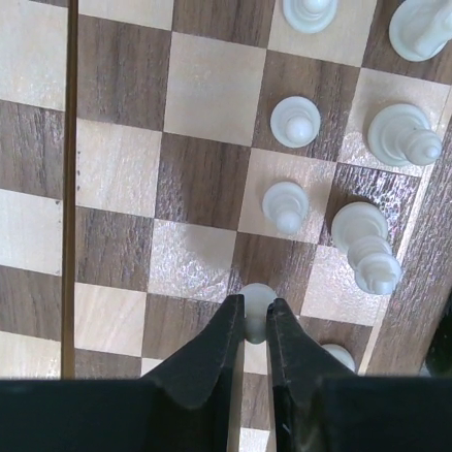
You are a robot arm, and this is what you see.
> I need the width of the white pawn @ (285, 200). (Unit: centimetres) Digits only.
1.6
